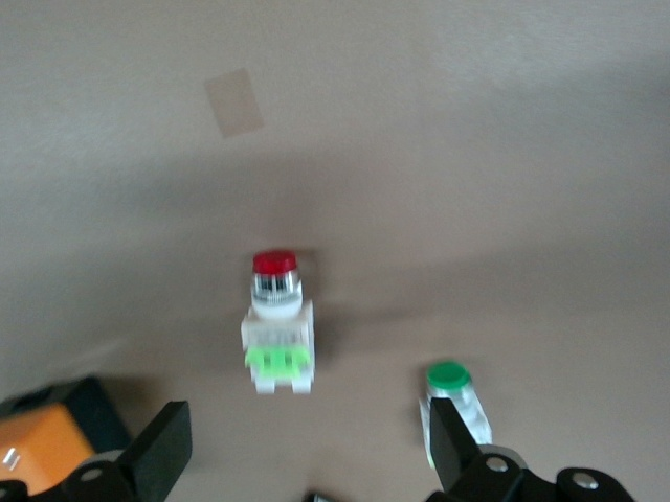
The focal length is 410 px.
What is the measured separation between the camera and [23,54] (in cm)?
19.8

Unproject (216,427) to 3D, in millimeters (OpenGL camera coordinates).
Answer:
(-81, -114, -269)

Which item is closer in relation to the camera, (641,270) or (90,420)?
(641,270)

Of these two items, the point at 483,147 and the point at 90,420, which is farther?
the point at 90,420

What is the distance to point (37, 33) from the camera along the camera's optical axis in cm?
19.5

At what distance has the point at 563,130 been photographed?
0.205 metres

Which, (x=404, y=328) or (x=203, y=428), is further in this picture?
(x=203, y=428)

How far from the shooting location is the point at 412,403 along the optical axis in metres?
0.259

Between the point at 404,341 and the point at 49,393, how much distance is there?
223mm

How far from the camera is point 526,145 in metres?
0.207

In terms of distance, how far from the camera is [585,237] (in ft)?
0.729

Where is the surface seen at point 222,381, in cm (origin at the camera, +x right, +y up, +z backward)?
(-7.4, -8.0, -25.7)

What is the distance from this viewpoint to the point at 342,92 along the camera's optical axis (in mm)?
201

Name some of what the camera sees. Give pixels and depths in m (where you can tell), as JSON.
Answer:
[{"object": "orange box", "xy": [41, 443], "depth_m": 0.213}, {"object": "green push button", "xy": [456, 402]}, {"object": "red button", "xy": [278, 325], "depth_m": 0.216}]

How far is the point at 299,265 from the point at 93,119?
13.1 centimetres

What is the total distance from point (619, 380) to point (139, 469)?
0.269 meters

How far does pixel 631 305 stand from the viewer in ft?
0.768

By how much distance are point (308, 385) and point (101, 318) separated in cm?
13.3
